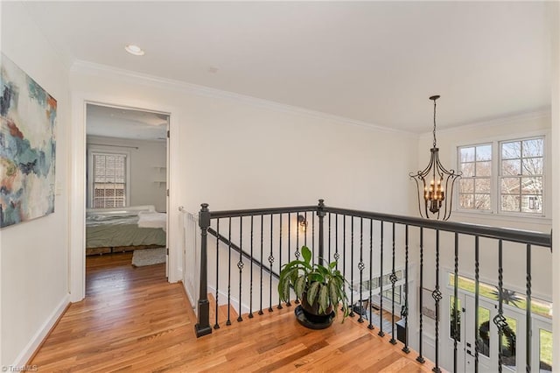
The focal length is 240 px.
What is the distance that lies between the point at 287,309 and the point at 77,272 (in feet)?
7.33

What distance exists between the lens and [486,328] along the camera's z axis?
15.6 ft

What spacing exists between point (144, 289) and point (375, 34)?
11.7 feet

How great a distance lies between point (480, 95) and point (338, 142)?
2.14 meters

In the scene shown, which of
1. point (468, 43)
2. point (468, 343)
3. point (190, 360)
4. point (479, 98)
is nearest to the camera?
point (190, 360)

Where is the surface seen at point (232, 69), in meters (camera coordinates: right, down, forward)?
(-0.53, -1.30, 2.71)

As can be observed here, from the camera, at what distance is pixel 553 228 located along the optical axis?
36.1 inches

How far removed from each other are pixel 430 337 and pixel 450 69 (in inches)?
223

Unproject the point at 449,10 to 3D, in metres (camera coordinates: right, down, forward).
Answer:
(1.24, -1.29, 1.79)

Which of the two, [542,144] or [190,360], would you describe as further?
[542,144]

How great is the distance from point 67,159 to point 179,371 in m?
2.33

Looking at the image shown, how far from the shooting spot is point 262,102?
3682 mm

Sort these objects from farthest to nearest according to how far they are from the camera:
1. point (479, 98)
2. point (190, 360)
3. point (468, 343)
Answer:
point (468, 343)
point (479, 98)
point (190, 360)

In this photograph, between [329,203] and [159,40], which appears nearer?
[159,40]

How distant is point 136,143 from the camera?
7.12 metres

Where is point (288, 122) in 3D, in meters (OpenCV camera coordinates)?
(0.14, -1.06, 4.00)

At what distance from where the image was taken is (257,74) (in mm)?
2840

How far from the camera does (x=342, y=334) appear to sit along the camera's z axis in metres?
2.04

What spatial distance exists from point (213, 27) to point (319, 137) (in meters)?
2.72

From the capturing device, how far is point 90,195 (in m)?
6.53

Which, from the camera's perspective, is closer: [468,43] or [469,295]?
[468,43]

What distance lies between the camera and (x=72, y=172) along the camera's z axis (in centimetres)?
254

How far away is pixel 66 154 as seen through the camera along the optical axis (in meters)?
2.48
